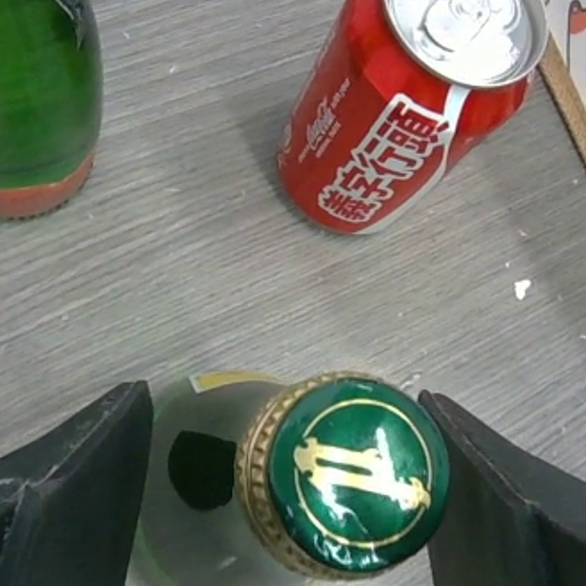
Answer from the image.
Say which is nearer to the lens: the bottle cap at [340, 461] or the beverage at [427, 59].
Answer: The bottle cap is closest.
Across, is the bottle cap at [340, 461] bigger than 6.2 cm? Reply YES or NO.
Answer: NO.
